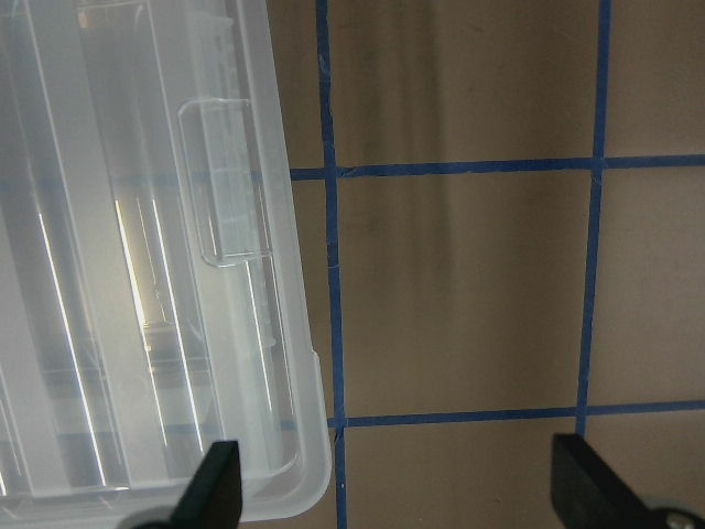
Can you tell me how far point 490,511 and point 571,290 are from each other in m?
0.241

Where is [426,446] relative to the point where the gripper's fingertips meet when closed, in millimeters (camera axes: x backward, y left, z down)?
(-344, -59, 122)

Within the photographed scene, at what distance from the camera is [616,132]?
44.8 cm

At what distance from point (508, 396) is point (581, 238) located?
0.539 ft

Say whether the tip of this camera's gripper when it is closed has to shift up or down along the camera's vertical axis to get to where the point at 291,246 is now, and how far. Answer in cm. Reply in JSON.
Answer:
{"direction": "up", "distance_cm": 6.8}

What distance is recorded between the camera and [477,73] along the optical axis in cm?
43.4

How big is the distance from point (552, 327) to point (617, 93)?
0.216 m

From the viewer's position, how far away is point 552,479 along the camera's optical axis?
146 millimetres

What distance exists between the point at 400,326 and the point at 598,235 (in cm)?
19.9

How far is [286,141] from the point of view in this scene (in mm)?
441

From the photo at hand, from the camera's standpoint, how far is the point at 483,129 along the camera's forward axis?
1.457 feet

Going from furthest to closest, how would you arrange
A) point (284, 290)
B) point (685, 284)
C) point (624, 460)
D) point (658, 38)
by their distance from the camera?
1. point (624, 460)
2. point (685, 284)
3. point (658, 38)
4. point (284, 290)

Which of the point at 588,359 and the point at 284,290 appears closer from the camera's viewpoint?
the point at 284,290

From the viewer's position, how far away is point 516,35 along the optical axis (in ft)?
1.408

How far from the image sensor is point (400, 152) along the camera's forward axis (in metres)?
0.446

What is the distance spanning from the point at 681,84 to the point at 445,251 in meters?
0.248

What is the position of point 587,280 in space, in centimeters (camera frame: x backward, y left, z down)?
(-47.5, -21.6, 1.5)

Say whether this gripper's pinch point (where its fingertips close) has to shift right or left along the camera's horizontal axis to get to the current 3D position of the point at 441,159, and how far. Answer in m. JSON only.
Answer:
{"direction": "right", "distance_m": 0.064}

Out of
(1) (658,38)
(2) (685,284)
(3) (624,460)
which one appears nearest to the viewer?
(1) (658,38)

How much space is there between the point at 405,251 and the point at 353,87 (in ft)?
0.490

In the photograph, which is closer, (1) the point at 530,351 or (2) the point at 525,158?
(2) the point at 525,158

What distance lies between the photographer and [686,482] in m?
0.521

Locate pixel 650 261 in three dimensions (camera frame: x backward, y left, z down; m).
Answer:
(-0.473, -0.273, -0.003)

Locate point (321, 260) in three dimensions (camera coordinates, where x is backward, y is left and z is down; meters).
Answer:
(-0.463, 0.030, -0.004)

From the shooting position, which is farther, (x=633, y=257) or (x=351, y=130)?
(x=633, y=257)

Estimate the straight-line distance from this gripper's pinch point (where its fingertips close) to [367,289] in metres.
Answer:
0.312

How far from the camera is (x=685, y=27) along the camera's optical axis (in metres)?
0.431
